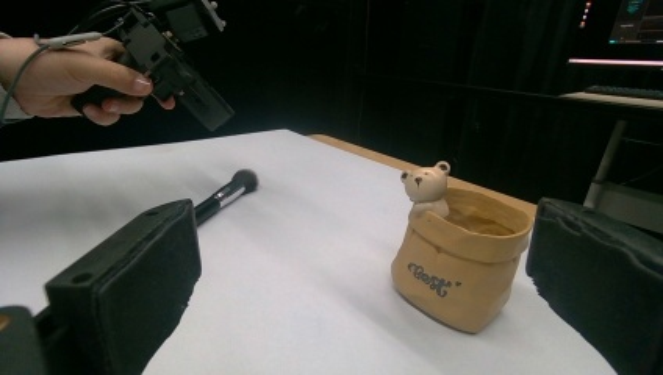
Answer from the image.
depth of the tan ceramic bear pot located at (457,261)

8.3 inches

Distance of the point at (438,253) from the lens?

8.6 inches

How far away does the point at (216,307) sit from the point where this was shot?

9.4 inches

What's the depth of the point at (360,71) in this frame?

61.4 inches

What distance separates the tan ceramic bear pot located at (457,261) from the point at (301,97)?

56.4 inches

Depth of the point at (379,310) from the viewer?

9.7 inches

Depth check: which is nearer the camera, the point at (616,147) or the point at (641,160)?

the point at (616,147)

Depth to the point at (301,97), please.

61.0 inches

